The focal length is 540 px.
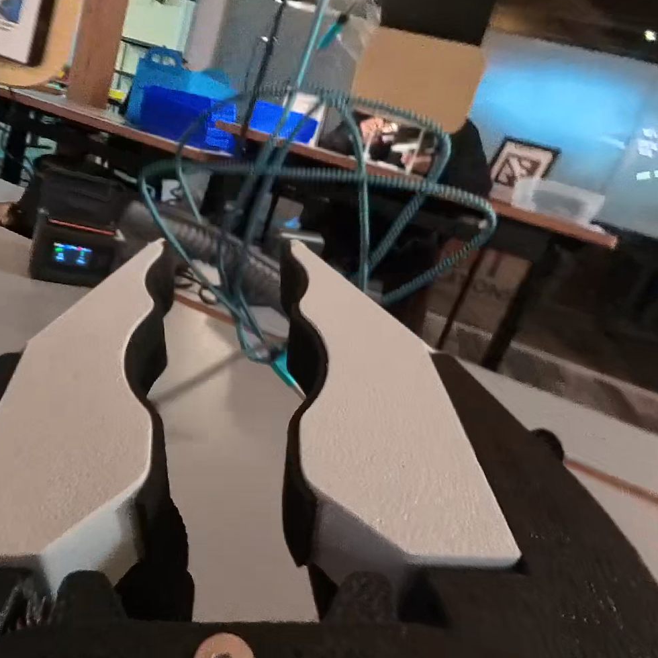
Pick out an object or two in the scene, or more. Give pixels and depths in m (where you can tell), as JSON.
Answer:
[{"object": "teal plug", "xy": [282, 370]}, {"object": "lit screen", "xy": [72, 249], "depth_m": 0.429}]

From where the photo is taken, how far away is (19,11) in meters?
0.42

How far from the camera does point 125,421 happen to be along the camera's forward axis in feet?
0.26

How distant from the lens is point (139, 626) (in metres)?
0.05

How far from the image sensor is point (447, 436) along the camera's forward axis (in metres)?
0.08

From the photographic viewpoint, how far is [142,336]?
0.315 feet

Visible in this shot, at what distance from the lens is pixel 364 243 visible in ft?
1.00

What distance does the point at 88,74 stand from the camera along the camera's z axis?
263.7 cm
